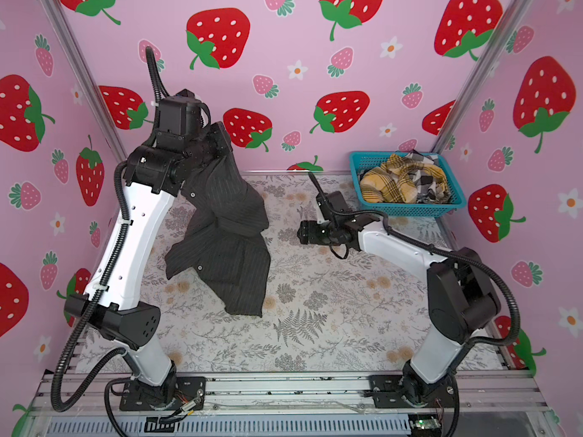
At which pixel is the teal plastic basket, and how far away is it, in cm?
(360, 161), 117.3 cm
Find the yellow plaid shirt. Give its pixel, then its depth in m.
(410, 177), 1.085 m
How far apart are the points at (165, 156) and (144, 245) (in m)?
0.14
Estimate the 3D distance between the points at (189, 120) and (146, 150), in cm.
8.7
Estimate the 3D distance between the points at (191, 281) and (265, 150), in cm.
55.7
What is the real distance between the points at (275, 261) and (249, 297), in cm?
14.9
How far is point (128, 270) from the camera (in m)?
0.43
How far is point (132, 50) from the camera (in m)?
0.90
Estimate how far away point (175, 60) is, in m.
0.93
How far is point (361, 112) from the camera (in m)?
1.07
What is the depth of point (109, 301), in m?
0.42
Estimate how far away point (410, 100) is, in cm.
103.6
